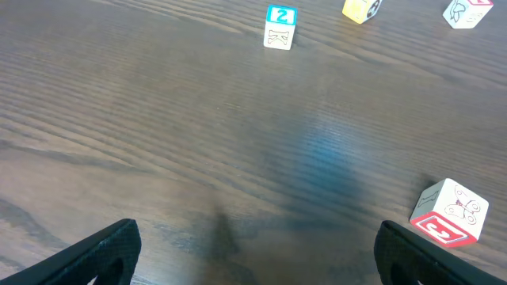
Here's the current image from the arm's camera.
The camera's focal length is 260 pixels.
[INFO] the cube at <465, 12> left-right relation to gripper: right
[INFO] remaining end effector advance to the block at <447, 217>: 5.5 centimetres
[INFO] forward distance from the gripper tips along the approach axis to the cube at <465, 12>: 26.8 centimetres
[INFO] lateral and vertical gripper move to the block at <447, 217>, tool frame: right: 12.3 centimetres / down: 4.2 centimetres
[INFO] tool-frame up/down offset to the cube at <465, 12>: up: 7.8 centimetres
